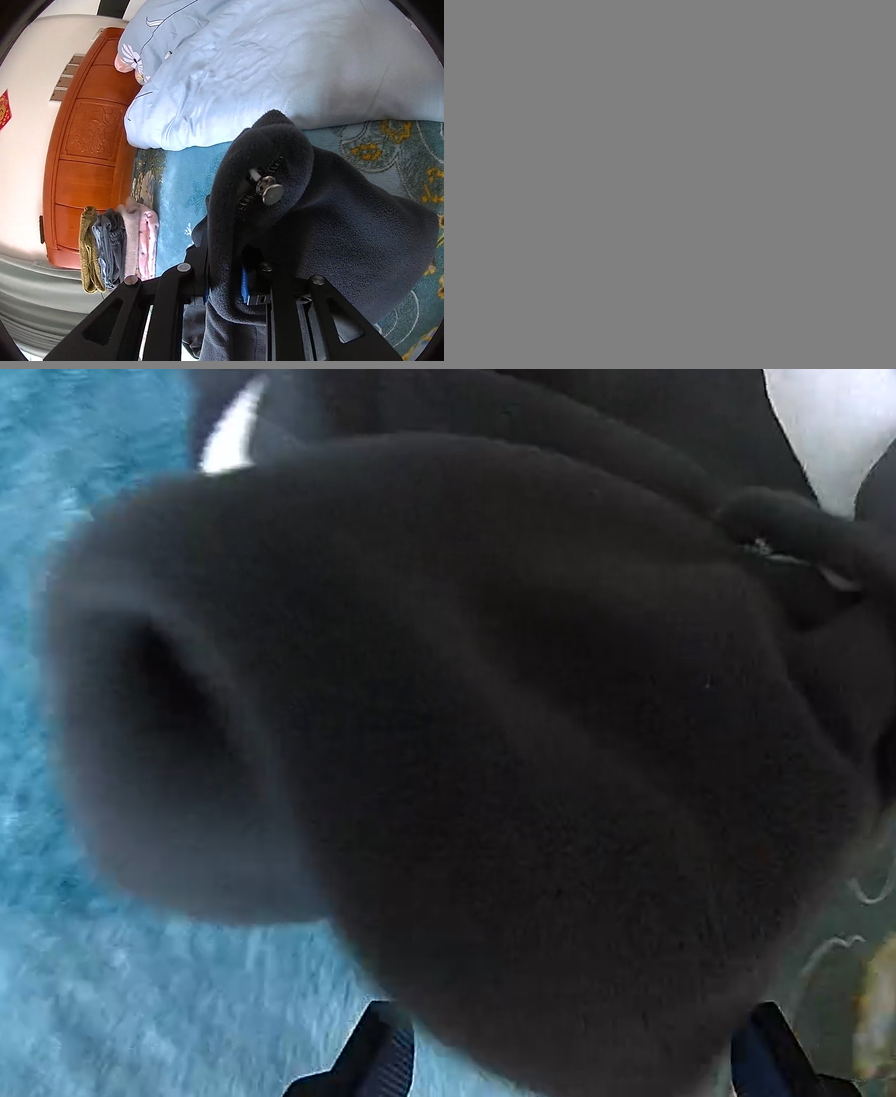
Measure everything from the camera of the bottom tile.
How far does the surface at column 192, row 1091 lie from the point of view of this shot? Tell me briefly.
The surface at column 192, row 1091 sits 12.0 centimetres from the camera.
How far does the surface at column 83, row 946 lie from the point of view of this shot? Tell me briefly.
The surface at column 83, row 946 sits 11.4 centimetres from the camera.
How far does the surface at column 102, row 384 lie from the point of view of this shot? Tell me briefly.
The surface at column 102, row 384 sits 12.1 centimetres from the camera.
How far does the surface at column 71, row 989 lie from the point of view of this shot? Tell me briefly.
The surface at column 71, row 989 sits 11.2 centimetres from the camera.
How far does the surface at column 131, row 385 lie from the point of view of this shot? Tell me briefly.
The surface at column 131, row 385 sits 12.4 centimetres from the camera.
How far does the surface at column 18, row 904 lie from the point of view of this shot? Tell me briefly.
The surface at column 18, row 904 sits 10.8 centimetres from the camera.
